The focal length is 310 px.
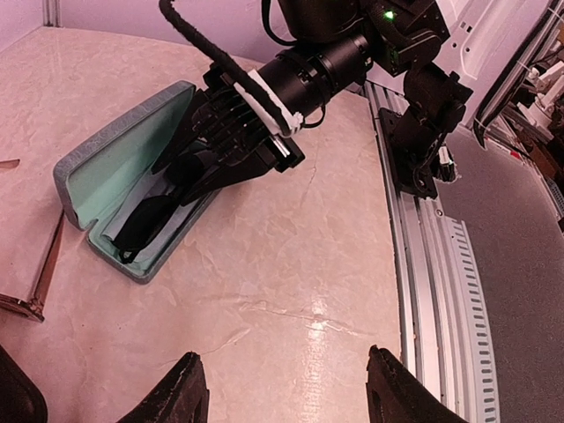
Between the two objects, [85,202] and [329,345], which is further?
[329,345]

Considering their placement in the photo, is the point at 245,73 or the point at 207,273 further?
the point at 207,273

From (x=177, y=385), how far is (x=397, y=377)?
59 millimetres

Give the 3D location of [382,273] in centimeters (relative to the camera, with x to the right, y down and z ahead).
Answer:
(10.0, 6.2, 30.0)

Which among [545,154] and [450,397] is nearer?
[450,397]

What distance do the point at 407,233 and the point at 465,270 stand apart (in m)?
0.092

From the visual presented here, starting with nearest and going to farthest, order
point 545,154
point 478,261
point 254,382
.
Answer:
1. point 254,382
2. point 478,261
3. point 545,154

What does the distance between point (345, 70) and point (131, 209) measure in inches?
8.24

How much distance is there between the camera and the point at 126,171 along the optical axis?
9.70 inches

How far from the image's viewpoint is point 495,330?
29.0 cm

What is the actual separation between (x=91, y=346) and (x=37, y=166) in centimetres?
20.3

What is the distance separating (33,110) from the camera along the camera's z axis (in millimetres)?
298

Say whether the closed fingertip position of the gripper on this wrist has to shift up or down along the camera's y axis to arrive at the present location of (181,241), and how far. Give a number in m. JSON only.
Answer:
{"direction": "up", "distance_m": 0.025}

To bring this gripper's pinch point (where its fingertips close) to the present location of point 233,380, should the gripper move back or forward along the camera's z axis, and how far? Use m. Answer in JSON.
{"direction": "forward", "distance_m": 0.108}

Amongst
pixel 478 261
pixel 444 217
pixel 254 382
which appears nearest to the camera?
pixel 254 382

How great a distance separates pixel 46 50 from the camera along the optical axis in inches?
15.24

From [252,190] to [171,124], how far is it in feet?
0.348

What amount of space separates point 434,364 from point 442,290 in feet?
0.292

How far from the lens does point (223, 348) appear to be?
215mm

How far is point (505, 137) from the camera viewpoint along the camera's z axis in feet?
2.314

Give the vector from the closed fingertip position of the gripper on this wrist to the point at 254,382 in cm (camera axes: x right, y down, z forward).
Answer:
(-2.2, 7.4, 11.1)

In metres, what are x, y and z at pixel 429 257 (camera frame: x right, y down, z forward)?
(0.171, 0.053, 0.334)

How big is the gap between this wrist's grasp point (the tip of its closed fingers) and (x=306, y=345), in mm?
152

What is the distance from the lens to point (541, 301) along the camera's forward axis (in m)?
0.344

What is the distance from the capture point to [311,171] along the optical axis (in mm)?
364

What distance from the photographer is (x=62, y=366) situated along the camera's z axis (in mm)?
165

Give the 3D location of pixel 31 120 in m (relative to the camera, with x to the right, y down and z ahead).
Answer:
(-0.314, -0.115, 0.288)
